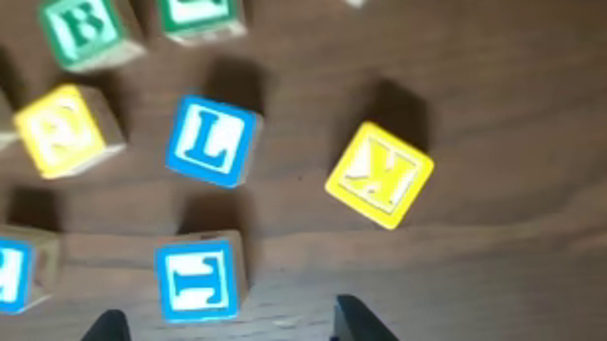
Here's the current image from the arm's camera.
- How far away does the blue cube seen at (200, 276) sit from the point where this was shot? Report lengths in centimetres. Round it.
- 25 cm.
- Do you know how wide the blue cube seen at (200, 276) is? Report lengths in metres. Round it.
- 0.03 m.
